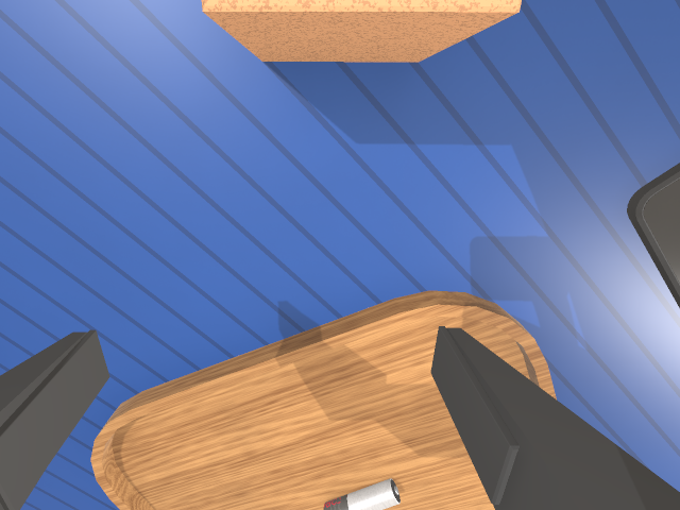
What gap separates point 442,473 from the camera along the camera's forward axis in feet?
0.784

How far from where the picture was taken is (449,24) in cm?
8.5

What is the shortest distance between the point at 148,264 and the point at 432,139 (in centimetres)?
15.2

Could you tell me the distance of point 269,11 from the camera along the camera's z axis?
0.071 metres

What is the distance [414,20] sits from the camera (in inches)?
3.17

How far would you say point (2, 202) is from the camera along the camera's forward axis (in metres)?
0.160

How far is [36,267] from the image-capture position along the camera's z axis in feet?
0.569

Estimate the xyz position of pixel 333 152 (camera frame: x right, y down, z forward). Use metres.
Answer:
(-0.004, -0.047, 0.161)

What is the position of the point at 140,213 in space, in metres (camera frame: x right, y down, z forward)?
(-0.098, -0.021, 0.166)

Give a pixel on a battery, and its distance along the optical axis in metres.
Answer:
(368, 497), 0.231 metres

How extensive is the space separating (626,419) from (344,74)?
0.258 m

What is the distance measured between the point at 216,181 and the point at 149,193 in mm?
34

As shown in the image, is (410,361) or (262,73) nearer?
(262,73)

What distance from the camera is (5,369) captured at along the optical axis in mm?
197

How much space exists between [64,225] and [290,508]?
0.234 meters

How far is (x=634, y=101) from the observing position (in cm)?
16.1

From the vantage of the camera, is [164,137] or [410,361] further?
[410,361]
